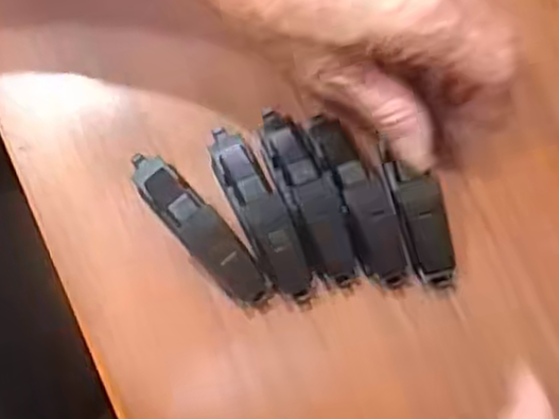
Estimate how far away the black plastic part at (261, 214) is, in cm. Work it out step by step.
Edge pixels: (220, 130), (304, 298)
True size ≈ 8.1 cm
Size in the image = √((304 − 220)² + (298 − 130)²) = 188 px
Focal length ≈ 810 px
Distance = focal length × true size ÷ size in the image = 810 × 8.1 ÷ 188 = 34.9 cm
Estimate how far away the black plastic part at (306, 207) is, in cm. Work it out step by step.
Edge pixels: (272, 113), (349, 284)
True size ≈ 8.2 cm
Size in the image = √((349 − 272)² + (284 − 113)²) = 188 px
Distance = focal length × true size ÷ size in the image = 810 × 8.2 ÷ 188 = 35.3 cm
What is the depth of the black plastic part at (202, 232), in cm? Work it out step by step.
Edge pixels: (137, 155), (264, 304)
True size ≈ 8.5 cm
Size in the image = √((264 − 137)² + (304 − 155)²) = 196 px
Distance = focal length × true size ÷ size in the image = 810 × 8.5 ÷ 196 = 35.1 cm
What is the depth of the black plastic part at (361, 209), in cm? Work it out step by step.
Edge pixels: (331, 118), (396, 287)
True size ≈ 7.9 cm
Size in the image = √((396 − 331)² + (287 − 118)²) = 181 px
Distance = focal length × true size ÷ size in the image = 810 × 7.9 ÷ 181 = 35.4 cm
